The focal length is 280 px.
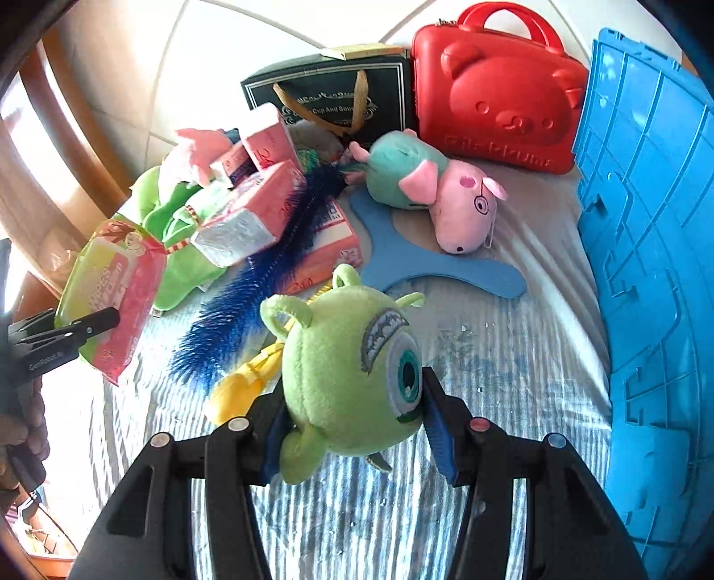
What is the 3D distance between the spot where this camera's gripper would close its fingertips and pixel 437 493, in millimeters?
166

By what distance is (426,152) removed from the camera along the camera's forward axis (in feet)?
0.917

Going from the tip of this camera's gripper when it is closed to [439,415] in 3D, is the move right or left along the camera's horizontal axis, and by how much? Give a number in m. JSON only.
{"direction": "right", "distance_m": 0.028}

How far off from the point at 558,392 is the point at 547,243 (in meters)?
0.193

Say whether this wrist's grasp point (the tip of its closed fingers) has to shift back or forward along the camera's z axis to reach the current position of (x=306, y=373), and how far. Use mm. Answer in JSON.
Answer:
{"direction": "back", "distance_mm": 41}

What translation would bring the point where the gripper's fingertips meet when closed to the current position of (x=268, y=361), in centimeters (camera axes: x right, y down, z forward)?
(-8.0, 1.6, 10.9)

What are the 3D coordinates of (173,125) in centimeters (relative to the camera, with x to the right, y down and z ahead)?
(-46.7, -45.8, 48.2)

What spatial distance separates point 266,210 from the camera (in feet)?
0.711

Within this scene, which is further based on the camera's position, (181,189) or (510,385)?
(181,189)

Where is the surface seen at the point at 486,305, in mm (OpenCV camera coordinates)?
(141, 1, 273)

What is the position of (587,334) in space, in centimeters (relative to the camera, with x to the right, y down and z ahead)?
(26.7, 3.5, 23.3)

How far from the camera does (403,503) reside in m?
0.197

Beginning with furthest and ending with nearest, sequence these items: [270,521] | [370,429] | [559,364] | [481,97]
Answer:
[481,97] → [559,364] → [270,521] → [370,429]

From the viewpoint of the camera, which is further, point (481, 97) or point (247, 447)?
point (481, 97)

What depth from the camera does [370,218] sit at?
0.330 meters

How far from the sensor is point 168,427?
246 millimetres

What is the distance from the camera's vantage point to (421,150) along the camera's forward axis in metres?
0.281

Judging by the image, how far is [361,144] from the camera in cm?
40.0

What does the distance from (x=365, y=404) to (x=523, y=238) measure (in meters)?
0.319

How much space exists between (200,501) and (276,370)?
18.1 cm

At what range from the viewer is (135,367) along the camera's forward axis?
0.286 m

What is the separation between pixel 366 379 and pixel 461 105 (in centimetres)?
38.5

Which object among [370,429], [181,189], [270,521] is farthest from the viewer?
[181,189]

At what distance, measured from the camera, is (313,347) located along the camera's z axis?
90mm

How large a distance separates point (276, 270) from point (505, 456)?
22.8 cm

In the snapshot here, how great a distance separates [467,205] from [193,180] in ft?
1.133
